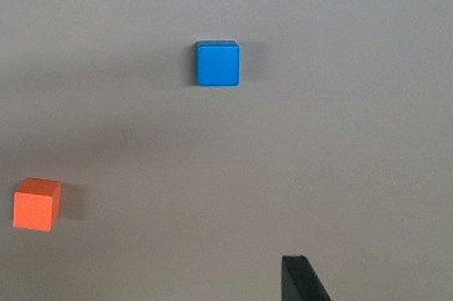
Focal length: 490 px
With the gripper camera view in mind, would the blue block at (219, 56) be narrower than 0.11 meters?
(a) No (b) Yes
b
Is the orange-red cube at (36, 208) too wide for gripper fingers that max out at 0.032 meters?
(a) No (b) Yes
b
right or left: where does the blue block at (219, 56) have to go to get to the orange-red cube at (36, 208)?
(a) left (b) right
a
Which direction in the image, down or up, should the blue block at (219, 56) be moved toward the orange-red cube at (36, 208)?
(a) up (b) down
b
